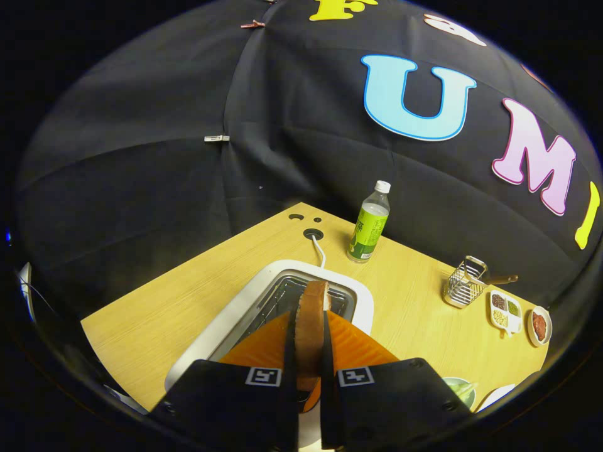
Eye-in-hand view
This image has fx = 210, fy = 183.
Tell me which of the toaster located at (281, 301) and the spot at pixel (428, 181) is more distant from the lens.
(A) the toaster located at (281, 301) (B) the spot at pixel (428, 181)
(B) the spot at pixel (428, 181)

Between the toaster located at (281, 301) and the spot at pixel (428, 181), how far is it?
(A) 213 millimeters (B) 514 millimeters (C) 799 millimeters (D) 331 millimeters
(B) 514 millimeters

Report the point-to-point distance between the spot at pixel (456, 305) and the spot at pixel (440, 142).
(A) 934 millimeters (B) 464 millimeters
(B) 464 millimeters

Estimate the camera's range to the spot at pixel (379, 132).
(A) 166 millimeters (B) 284 millimeters (C) 486 millimeters
(C) 486 millimeters

Is the spot at pixel (456, 305) less than 200 millimeters away from where the picture was taken?
(A) Yes (B) No
(B) No

Which has the larger distance to the camera, the spot at pixel (392, 161) or the spot at pixel (440, 142)?
(A) the spot at pixel (440, 142) (B) the spot at pixel (392, 161)
(B) the spot at pixel (392, 161)

For the log: distance between the spot at pixel (392, 161) and the spot at pixel (297, 248)?
(A) 535 millimeters (B) 260 millimeters (C) 373 millimeters (D) 182 millimeters
(C) 373 millimeters

